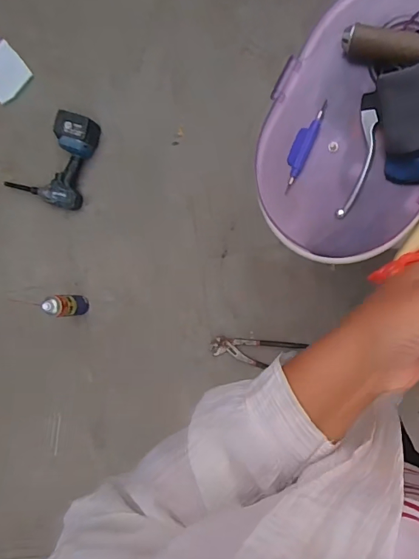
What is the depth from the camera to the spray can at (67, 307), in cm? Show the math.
Edges: (40, 306), (89, 306)
Actual span across the line of sight ~ 15.1 cm
Span in pixels = 89 - 40 = 49 px
Focal length ~ 440 px
Distance = focal length * actual span / span in pixels = 440 * 15.1 / 49 = 135.6 cm
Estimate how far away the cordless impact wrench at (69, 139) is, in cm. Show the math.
Edges: (79, 113), (43, 201)
Actual span across the line of sight ~ 29.2 cm
Span in pixels = sqrt((79 - 43)**2 + (201 - 113)**2) = 95 px
Distance = focal length * actual span / span in pixels = 440 * 29.2 / 95 = 135.2 cm
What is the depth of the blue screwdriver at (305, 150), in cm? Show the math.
Edges: (325, 100), (286, 191)
Actual span across the line of sight ~ 14.0 cm
Span in pixels = sqrt((325 - 286)**2 + (191 - 100)**2) = 99 px
Distance = focal length * actual span / span in pixels = 440 * 14.0 / 99 = 62.2 cm
